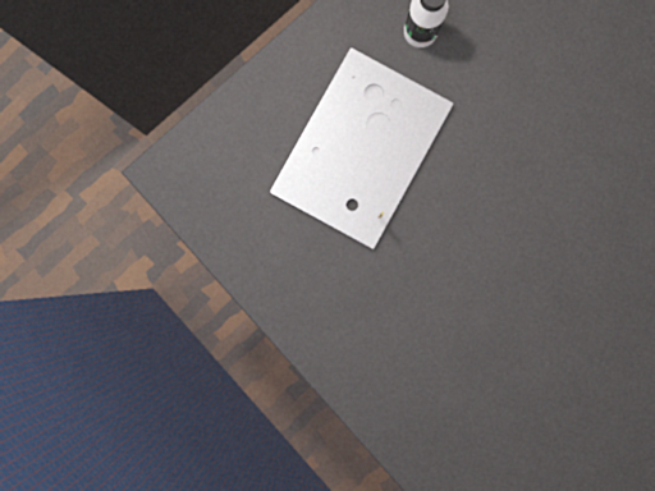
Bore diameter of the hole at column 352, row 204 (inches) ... 0.7 in
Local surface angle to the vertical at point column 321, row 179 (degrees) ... 90°
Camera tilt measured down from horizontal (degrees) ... 87°
